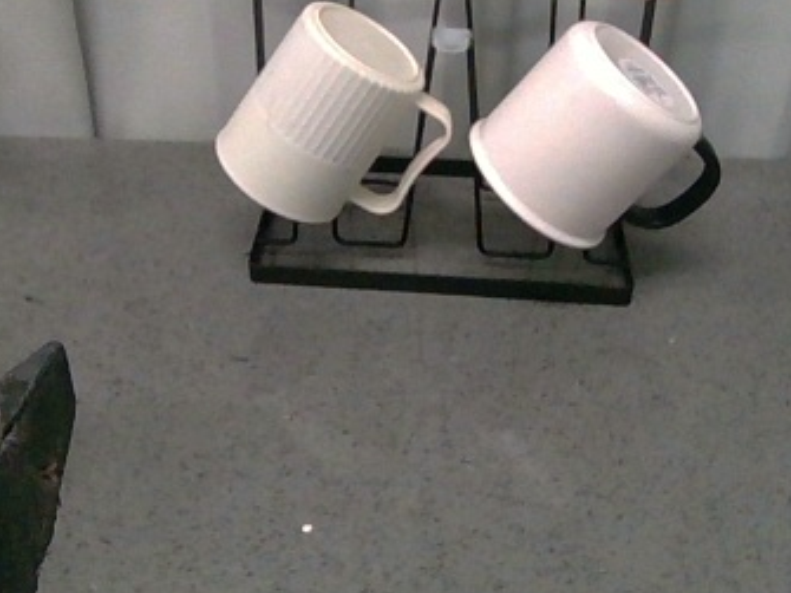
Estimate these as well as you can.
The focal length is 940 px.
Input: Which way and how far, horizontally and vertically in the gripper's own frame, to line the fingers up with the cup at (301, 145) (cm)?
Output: It's 4.1 centimetres to the left and 16.9 centimetres down.
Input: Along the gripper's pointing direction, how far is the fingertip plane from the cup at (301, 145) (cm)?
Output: About 35.1 centimetres along the axis.
